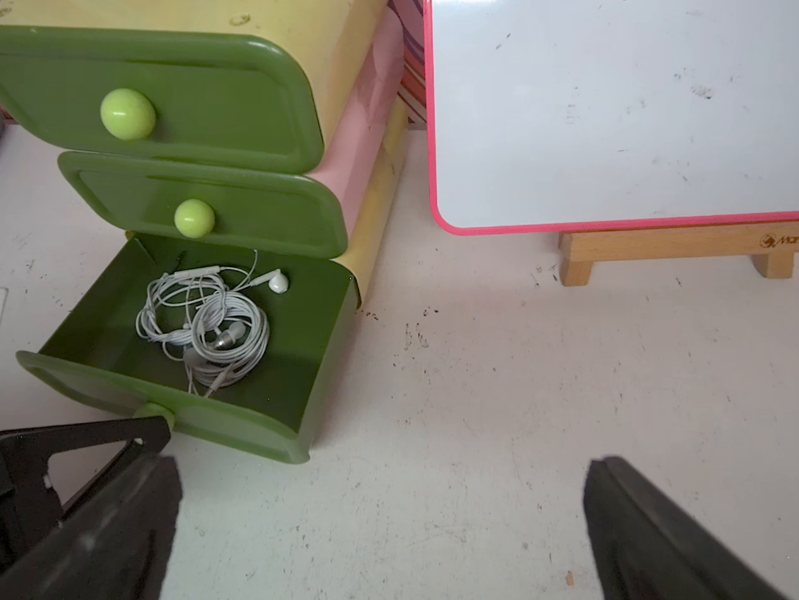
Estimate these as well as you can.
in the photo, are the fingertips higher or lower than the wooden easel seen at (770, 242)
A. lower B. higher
A. lower

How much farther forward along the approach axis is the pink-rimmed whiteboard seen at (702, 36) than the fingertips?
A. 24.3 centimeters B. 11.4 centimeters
A. 24.3 centimeters

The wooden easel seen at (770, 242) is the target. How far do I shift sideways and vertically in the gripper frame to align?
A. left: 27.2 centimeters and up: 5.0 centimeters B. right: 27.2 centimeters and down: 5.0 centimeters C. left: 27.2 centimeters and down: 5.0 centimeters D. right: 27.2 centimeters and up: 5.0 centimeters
B. right: 27.2 centimeters and down: 5.0 centimeters

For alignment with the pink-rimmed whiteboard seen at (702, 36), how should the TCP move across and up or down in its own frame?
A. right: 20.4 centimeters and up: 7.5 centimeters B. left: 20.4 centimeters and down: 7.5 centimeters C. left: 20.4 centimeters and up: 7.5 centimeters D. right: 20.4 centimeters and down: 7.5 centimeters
A. right: 20.4 centimeters and up: 7.5 centimeters

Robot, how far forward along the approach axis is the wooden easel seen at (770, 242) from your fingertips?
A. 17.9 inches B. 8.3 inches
B. 8.3 inches

